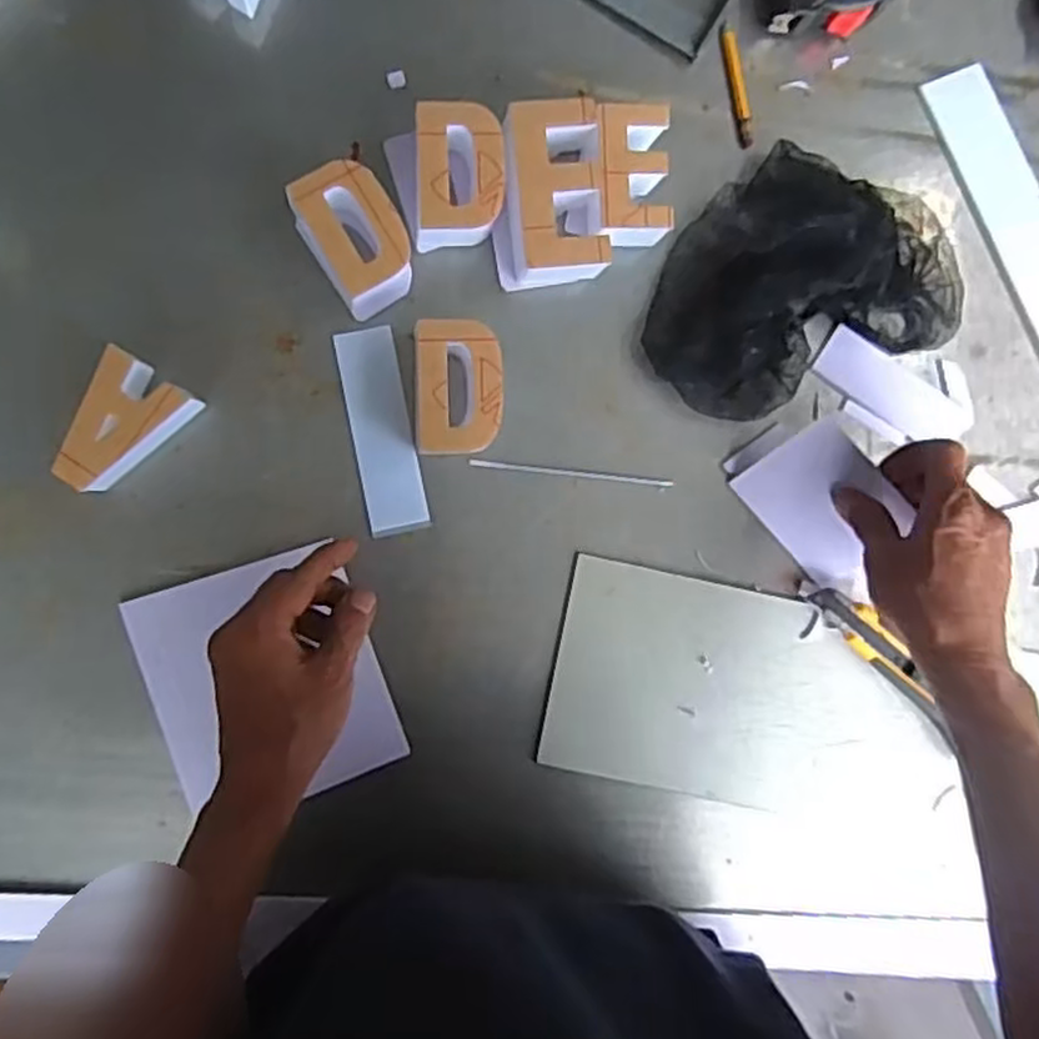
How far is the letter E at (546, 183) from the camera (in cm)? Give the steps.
Edge pixels: (537, 101), (557, 286)
Real size ≈ 12.2 cm
Size in pixels = √((557 - 537)² + (286 - 101)²) = 186 px
Focal length ≈ 860 px
Distance = focal length · real size / size in pixels = 860 · 12.2 / 186 = 56.4 cm
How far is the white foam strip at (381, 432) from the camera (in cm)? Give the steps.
Edge pixels: (361, 329), (402, 532)
Real size ≈ 13.7 cm
Size in pixels = √((402 - 361)² + (532 - 329)²) = 207 px
Distance = focal length · real size / size in pixels = 860 · 13.7 / 207 = 56.9 cm
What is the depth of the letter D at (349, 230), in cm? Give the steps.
Edge pixels: (316, 169), (396, 303)
Real size ≈ 10.0 cm
Size in pixels = √((396 - 316)² + (303 - 169)²) = 156 px
Distance = focal length · real size / size in pixels = 860 · 10.0 / 156 = 55.1 cm
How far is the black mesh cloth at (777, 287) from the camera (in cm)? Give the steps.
Edge pixels: (639, 347), (942, 226)
Real size ≈ 22.1 cm
Size in pixels = √((942 - 639)² + (347 - 226)²) = 326 px
Distance = focal length · real size / size in pixels = 860 · 22.1 / 326 = 58.3 cm
